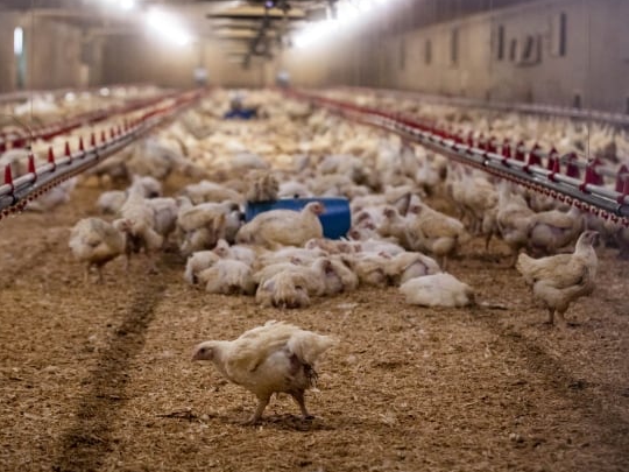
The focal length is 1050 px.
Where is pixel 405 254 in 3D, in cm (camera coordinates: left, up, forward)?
(-75, -15, 866)

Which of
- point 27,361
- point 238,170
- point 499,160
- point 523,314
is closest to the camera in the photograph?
point 27,361

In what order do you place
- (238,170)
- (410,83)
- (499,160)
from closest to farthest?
(499,160), (238,170), (410,83)

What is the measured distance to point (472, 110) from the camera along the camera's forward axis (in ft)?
86.8

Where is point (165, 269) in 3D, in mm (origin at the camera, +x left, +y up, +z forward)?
(1355, -308, 9498)

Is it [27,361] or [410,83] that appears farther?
[410,83]

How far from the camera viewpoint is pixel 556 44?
77.2 ft

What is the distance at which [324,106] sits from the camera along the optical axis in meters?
31.4

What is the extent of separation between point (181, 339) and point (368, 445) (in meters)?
2.43

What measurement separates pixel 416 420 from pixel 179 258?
17.2 feet

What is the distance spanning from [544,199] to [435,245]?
6.29ft

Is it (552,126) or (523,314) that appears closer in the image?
(523,314)

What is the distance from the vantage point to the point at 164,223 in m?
10.1

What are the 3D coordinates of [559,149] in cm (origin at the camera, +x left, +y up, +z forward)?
(-318, 112, 1376)

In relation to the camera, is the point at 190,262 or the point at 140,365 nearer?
the point at 140,365

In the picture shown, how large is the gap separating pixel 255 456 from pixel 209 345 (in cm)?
73

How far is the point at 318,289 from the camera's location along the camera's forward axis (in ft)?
26.7

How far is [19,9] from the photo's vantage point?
32.9 m

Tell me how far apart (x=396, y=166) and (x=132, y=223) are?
6.00 meters

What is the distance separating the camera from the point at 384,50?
47.9m

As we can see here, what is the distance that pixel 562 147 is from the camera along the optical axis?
14051mm

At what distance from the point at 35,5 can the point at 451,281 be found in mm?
25414

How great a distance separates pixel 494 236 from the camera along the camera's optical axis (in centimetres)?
1110
